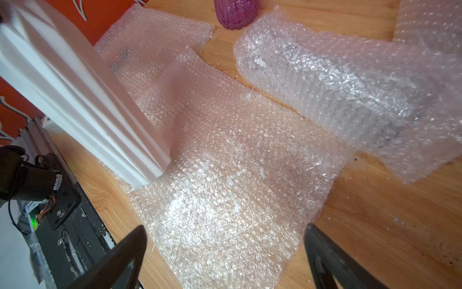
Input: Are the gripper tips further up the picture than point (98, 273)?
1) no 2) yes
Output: 2) yes
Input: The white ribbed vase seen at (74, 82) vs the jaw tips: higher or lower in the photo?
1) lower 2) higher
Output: 2) higher
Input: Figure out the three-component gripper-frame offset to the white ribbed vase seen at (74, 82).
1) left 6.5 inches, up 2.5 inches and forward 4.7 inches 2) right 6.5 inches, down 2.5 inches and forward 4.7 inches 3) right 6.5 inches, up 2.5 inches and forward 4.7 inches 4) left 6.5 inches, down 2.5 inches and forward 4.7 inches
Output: 1) left 6.5 inches, up 2.5 inches and forward 4.7 inches
